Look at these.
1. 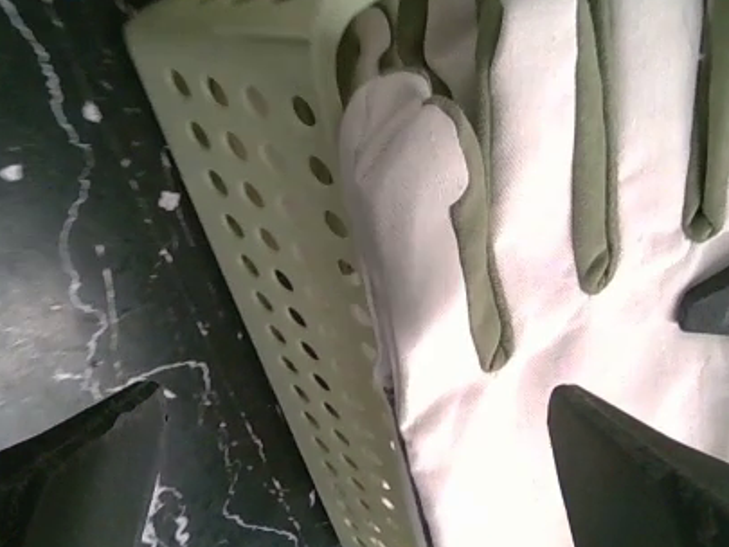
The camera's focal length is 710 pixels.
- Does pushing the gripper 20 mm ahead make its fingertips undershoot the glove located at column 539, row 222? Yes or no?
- yes
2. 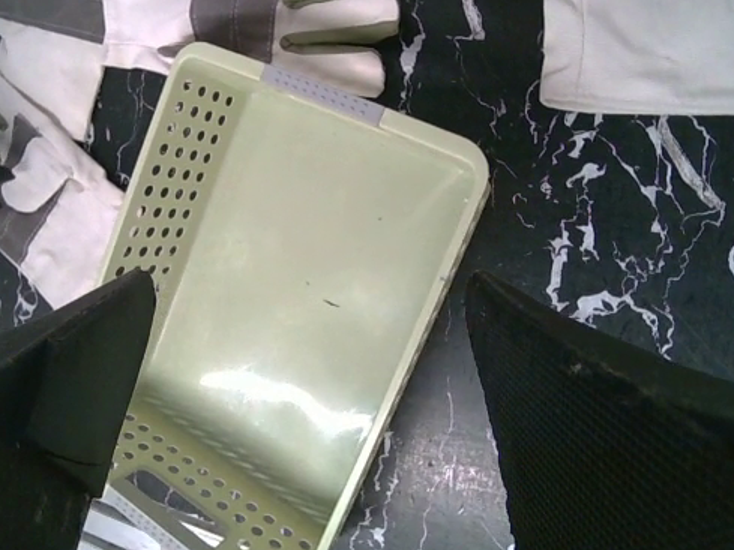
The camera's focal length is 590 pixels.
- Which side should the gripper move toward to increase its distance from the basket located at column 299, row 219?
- right
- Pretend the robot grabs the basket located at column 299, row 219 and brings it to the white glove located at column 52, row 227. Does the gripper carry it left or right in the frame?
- left
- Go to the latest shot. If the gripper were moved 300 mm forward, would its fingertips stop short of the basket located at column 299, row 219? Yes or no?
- no
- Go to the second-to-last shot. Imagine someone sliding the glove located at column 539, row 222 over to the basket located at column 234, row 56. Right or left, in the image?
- left
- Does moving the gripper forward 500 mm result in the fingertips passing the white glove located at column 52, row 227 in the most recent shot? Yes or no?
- yes
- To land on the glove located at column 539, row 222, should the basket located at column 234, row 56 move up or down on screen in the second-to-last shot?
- down
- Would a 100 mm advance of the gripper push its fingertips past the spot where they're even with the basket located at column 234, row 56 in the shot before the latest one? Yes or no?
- yes
